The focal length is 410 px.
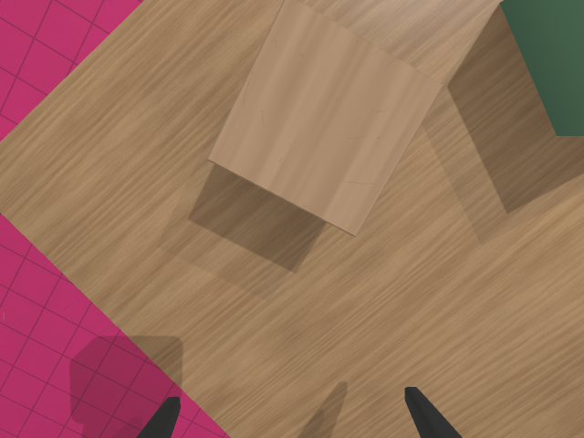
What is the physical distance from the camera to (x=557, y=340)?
16.6 centimetres

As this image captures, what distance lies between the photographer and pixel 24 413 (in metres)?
0.171

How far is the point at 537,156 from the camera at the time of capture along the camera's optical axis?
0.496 feet

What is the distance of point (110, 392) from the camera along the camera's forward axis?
0.170m

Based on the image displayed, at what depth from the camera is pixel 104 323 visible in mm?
164

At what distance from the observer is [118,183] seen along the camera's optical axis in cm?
15.2

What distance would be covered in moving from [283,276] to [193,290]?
0.116 feet

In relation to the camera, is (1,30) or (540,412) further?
(540,412)

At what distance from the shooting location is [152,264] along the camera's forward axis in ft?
0.519

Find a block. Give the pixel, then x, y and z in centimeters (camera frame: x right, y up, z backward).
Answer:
(323, 118), at (0.8, 2.6, -10.4)

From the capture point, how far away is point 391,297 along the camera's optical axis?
0.162m

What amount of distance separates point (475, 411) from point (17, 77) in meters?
0.219

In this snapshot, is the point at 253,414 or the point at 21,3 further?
the point at 253,414

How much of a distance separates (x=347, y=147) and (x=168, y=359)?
11.6 centimetres

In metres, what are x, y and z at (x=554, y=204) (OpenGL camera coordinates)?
(0.099, 0.005, -0.155)

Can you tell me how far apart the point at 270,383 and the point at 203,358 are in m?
0.030

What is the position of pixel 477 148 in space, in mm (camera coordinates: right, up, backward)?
(68, 26, -150)
